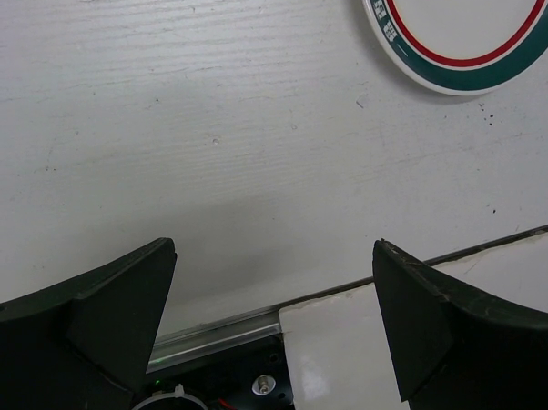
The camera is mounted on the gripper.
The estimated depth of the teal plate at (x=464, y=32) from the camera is 25.5 centimeters.
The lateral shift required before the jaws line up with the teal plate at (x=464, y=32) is 13.4 centimeters right.
